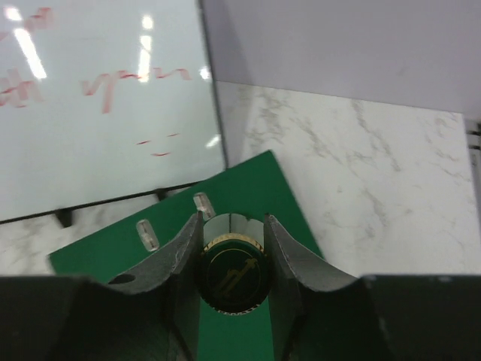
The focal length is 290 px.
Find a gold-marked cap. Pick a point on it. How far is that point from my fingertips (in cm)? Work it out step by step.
Where the fingertips would meet: at (235, 222), depth ~ 14.9 cm
Gold-marked cap: at (233, 276), depth ~ 11.7 cm
Forward = object depth - fingertip depth = 11.7 - 14.9 = -3.2 cm
Right of the fingertips ~ 0.0 cm
Down from the fingertips ~ 1.7 cm
Distance = sqrt(forward**2 + right**2 + down**2) = sqrt((-3.2)**2 + 0.0**2 + 1.7**2) = 3.6 cm
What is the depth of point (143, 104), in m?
0.37
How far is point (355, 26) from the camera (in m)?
0.39
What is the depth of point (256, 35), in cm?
42.5
